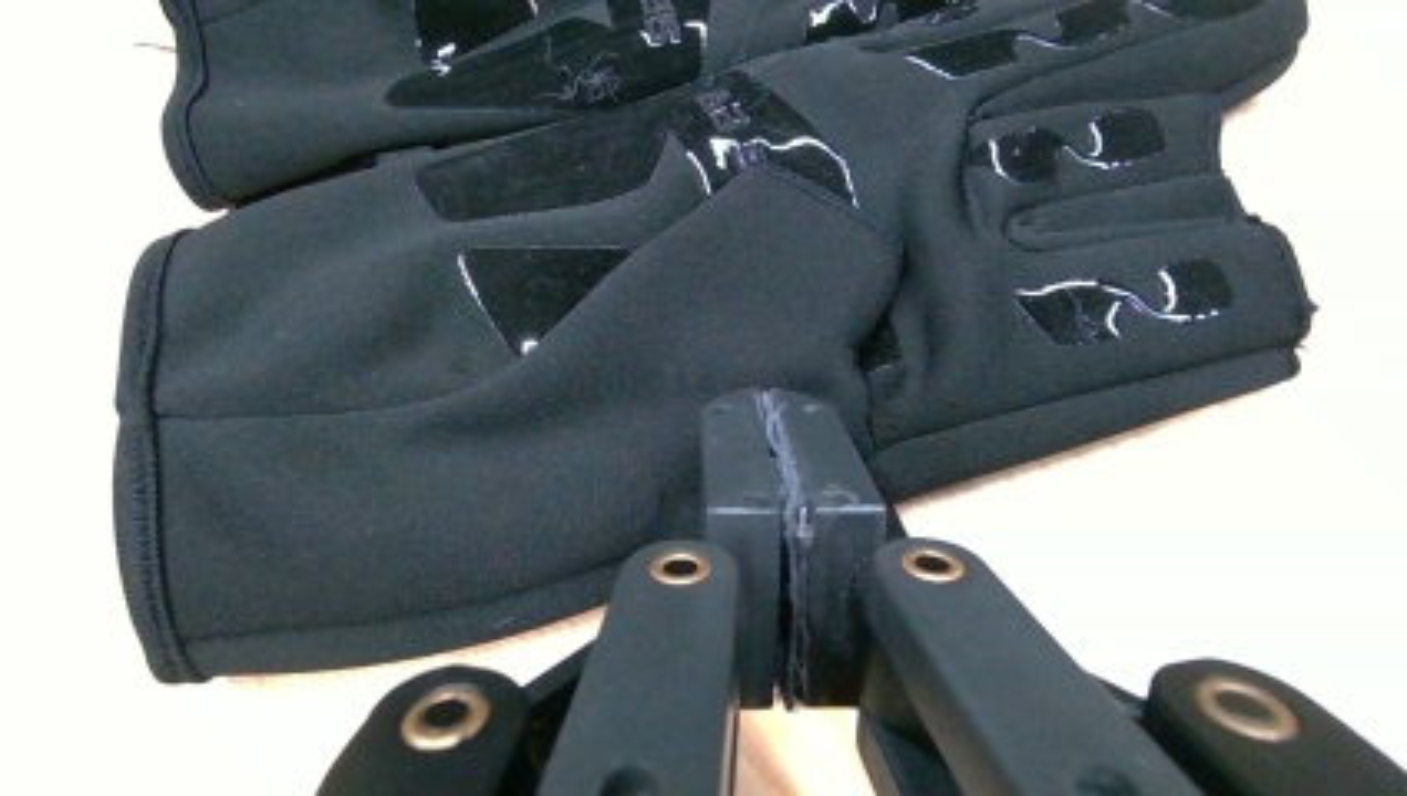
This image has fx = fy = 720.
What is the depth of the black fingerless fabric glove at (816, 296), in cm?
12.9
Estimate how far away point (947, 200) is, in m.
0.144
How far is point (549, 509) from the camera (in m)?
0.107
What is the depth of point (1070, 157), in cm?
15.4
